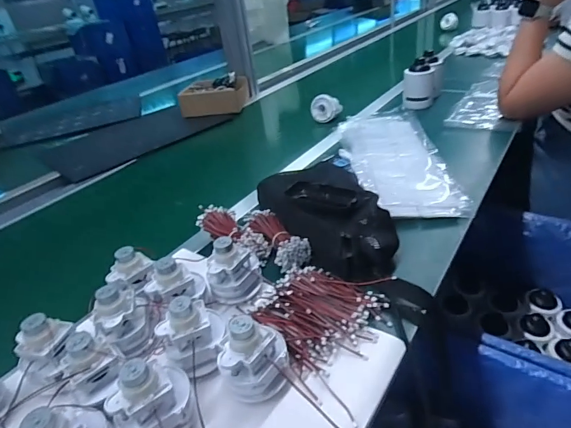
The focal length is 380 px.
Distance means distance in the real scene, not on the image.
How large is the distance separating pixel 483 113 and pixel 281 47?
1927mm

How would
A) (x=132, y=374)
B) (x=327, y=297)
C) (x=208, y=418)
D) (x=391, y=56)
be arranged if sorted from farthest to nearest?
(x=391, y=56), (x=327, y=297), (x=208, y=418), (x=132, y=374)

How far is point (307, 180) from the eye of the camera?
60.9cm

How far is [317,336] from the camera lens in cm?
43.5

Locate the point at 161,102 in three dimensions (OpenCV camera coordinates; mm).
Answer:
(-510, -457, 1562)

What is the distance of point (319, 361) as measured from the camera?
41.4 cm

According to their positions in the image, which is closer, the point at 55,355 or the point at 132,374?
the point at 132,374

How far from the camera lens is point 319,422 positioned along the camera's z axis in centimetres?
35.5

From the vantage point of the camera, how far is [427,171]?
2.328 ft

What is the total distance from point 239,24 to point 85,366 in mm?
1239

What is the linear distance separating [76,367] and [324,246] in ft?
1.058

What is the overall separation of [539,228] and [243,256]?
728mm

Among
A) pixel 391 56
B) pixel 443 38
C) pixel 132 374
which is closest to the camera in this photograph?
pixel 132 374

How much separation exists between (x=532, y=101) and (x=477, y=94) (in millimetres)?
268

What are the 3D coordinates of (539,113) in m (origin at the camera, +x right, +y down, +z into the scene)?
(0.562, -0.222, 0.840)

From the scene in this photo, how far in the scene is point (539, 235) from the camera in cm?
86.3

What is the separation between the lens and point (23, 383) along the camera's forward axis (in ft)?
1.328

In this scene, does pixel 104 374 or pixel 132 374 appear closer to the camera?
pixel 132 374

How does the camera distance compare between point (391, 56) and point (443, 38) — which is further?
point (391, 56)

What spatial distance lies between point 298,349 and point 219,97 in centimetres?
97.9

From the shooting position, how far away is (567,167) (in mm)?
886

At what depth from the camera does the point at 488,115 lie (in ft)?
3.075

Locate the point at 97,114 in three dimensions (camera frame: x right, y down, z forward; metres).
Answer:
(-0.750, -0.397, 1.518)
